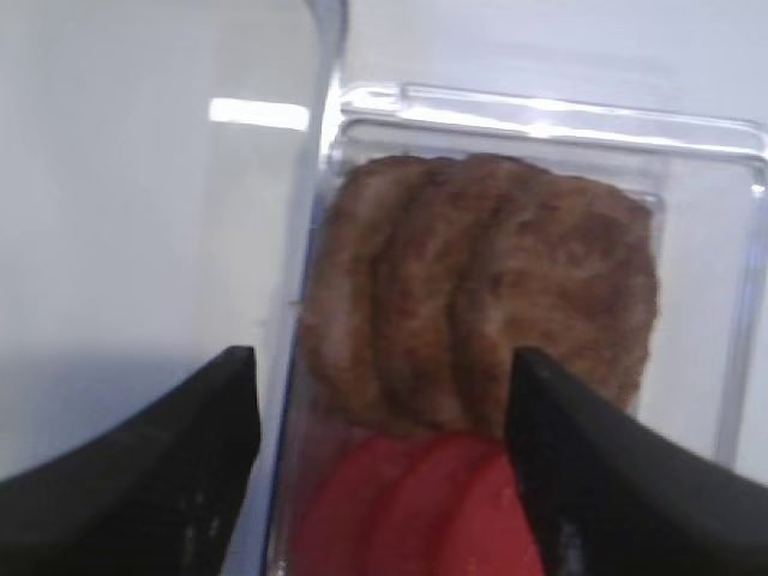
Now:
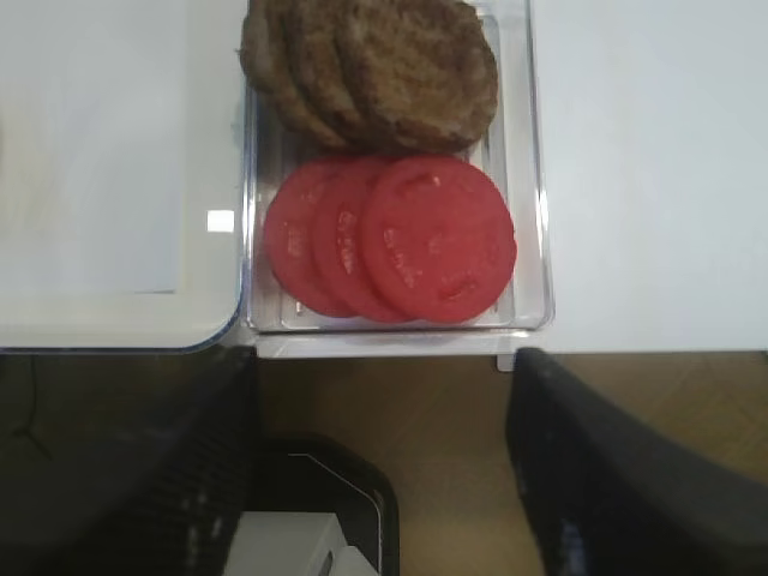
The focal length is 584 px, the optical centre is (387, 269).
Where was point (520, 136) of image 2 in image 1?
[665, 386]
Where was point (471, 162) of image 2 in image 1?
hidden
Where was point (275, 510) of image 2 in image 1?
hidden
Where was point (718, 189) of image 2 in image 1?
out of view
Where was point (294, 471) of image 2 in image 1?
hidden
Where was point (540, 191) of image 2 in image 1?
hidden
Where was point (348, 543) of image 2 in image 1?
hidden
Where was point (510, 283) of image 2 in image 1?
out of view
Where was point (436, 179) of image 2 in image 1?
hidden
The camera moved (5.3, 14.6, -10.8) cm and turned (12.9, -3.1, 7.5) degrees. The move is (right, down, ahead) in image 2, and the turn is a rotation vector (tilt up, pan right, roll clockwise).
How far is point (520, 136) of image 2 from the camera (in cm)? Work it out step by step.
Match in image 1: (665, 386)
Lens distortion: small
Without the rotation = (665, 386) rotated by (-12.9, 3.1, -7.5) degrees = (749, 493)
Parallax in y = 493 - 136 = 357 px
Pixels from centre = 493 - 269 = 224 px
Depth = (focal length * move down - pixels from centre * move ahead) / parallax = (584 * 14.6 - 224 * (-10.8)) / 357 = (8526.4 - (-2419.2)) / 357 = 10945.6 / 357 = 30.7 cm
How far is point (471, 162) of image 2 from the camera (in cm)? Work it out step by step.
Match in image 1: hidden, so can't triangulate
Estimated depth: about 29.9 cm
